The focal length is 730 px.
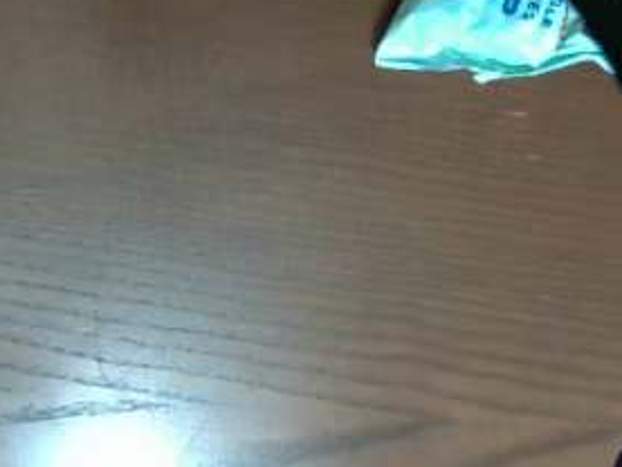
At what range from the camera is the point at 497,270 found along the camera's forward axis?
0.301m

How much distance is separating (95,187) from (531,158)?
168 mm

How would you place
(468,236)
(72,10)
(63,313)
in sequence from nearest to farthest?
1. (72,10)
2. (63,313)
3. (468,236)

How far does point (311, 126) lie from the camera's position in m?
0.272

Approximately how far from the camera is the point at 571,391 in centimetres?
32.0

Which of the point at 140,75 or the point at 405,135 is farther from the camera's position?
the point at 405,135

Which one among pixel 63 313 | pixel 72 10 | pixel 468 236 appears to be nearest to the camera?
pixel 72 10

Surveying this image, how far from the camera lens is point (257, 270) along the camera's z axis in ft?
0.916

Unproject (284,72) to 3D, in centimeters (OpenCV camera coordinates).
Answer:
(-1.0, -5.9, 26.6)

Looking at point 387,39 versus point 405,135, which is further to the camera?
point 405,135

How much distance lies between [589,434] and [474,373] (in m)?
0.063

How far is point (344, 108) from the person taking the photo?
0.898ft

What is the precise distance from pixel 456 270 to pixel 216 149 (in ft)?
0.353

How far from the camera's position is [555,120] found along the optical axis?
293mm

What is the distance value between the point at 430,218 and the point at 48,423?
168mm

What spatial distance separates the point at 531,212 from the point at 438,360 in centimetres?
7.0

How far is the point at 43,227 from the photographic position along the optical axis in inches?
10.16

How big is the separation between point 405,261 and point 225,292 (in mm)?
72

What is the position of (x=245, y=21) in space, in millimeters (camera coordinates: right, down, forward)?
(-24, -76, 259)

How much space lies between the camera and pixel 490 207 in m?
0.295

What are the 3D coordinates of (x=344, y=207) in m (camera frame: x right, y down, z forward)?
(0.012, -0.010, 0.281)

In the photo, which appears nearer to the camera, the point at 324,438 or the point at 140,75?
the point at 140,75

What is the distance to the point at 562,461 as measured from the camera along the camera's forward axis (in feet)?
1.072
